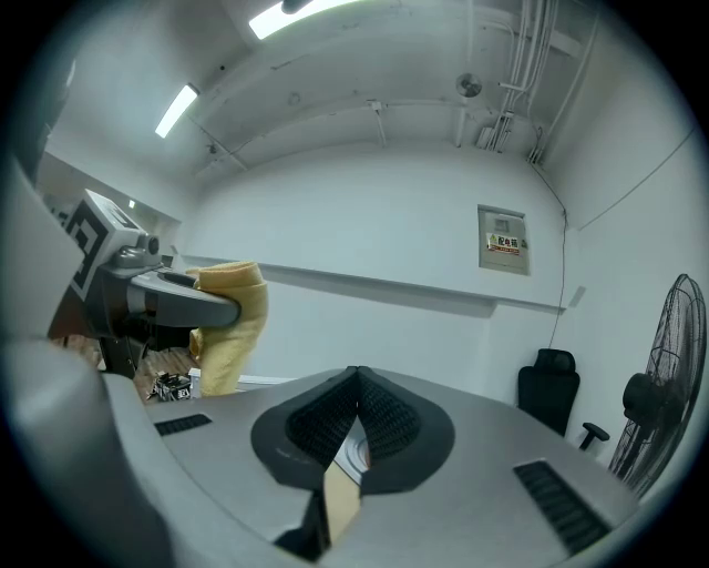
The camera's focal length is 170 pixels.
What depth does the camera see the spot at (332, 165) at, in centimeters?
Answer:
about 156 cm
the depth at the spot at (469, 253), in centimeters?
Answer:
about 108 cm
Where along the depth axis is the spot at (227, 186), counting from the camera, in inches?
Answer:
about 84 in
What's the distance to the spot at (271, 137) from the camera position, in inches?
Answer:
about 61 in
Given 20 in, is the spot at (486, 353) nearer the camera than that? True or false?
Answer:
false
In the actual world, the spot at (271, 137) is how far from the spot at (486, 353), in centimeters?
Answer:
about 316 cm
